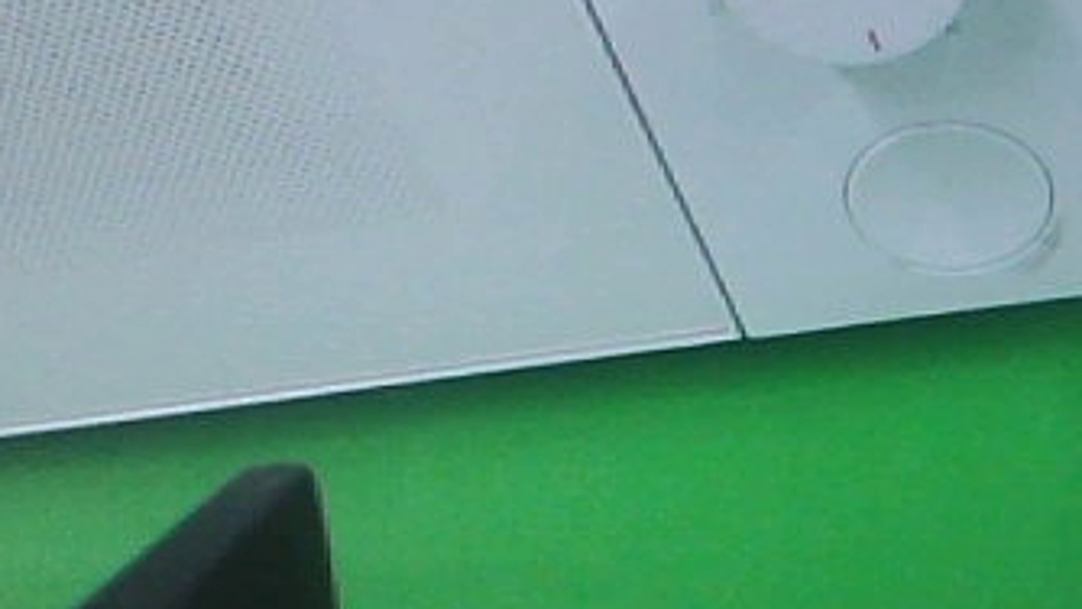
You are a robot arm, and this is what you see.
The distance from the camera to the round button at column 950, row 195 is 27.7 cm.
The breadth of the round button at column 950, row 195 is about 3.5 cm.
